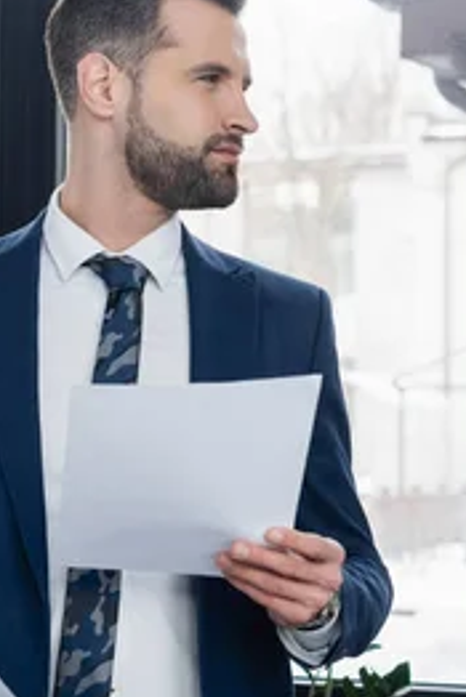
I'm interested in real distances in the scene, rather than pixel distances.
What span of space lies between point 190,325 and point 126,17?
325 millimetres

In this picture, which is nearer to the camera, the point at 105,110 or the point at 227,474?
the point at 227,474

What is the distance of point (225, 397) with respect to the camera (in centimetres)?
152

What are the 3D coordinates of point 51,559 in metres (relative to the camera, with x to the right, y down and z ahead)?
(-0.18, 0.20, 1.81)

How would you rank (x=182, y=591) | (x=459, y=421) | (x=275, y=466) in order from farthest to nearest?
(x=459, y=421) → (x=182, y=591) → (x=275, y=466)

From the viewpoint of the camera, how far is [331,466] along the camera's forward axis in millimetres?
1914

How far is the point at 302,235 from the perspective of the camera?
2.89m

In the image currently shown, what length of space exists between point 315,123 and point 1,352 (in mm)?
1132

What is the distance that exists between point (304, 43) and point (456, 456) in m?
0.68

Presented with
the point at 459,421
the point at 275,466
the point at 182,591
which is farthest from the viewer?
the point at 459,421

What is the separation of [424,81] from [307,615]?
1.37 m

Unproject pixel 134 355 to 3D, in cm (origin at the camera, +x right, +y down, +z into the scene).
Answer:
(-10, 1, 187)

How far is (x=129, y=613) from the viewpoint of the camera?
1.81 metres

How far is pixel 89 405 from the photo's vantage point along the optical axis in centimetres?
154

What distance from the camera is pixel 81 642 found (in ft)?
5.85

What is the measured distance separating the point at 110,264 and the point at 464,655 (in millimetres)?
1113

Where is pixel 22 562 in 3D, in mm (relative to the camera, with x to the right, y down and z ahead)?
(-203, 207, 1803)

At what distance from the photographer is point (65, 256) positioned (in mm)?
1934

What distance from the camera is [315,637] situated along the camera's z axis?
1.72m

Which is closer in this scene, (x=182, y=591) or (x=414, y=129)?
(x=182, y=591)

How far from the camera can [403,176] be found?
9.23 feet

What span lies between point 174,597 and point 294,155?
1.20m

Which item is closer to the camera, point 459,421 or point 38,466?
point 38,466
